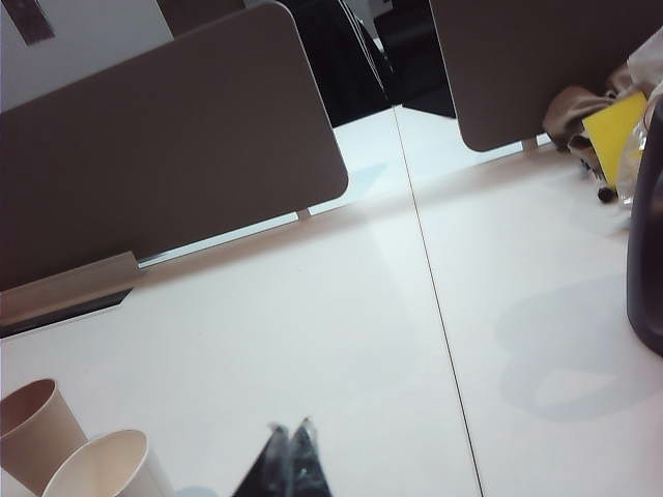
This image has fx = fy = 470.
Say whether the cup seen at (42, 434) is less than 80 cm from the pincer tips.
yep
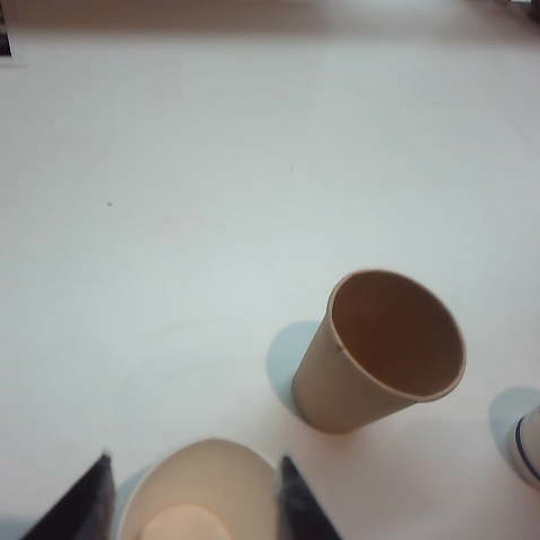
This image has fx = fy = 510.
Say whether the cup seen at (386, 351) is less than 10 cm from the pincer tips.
nope
